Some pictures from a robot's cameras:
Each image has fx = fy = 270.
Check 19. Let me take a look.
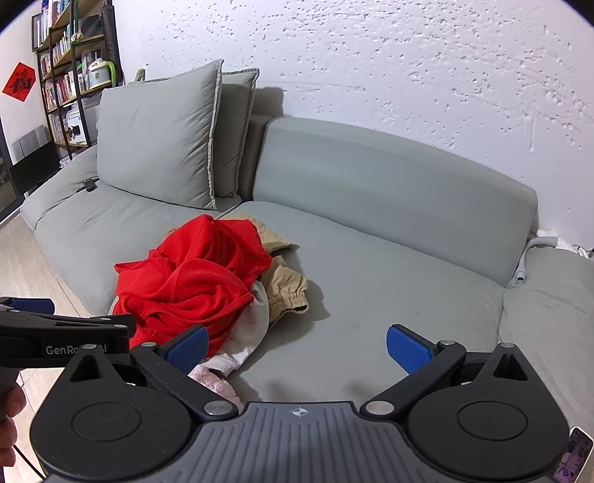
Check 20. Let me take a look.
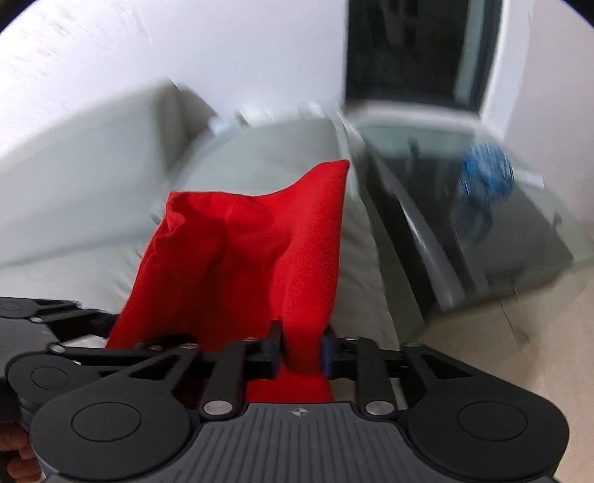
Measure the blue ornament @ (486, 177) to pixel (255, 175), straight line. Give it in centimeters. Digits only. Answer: 36.1
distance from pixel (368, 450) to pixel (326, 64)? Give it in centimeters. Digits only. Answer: 66.8
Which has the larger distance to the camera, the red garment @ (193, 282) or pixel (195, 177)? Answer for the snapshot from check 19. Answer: pixel (195, 177)
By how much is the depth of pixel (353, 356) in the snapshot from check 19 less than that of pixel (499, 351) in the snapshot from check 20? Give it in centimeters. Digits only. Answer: 15.0
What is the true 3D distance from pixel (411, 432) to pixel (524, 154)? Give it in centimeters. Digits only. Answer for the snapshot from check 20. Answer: 120.9
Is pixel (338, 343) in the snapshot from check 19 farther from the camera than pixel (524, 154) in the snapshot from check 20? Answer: Nope
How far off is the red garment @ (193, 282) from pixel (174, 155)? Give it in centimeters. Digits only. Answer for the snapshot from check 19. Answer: 59.5
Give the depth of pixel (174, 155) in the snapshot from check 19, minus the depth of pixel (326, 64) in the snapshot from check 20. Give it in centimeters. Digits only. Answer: 25.9
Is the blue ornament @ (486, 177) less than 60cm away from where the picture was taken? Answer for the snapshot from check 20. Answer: Yep
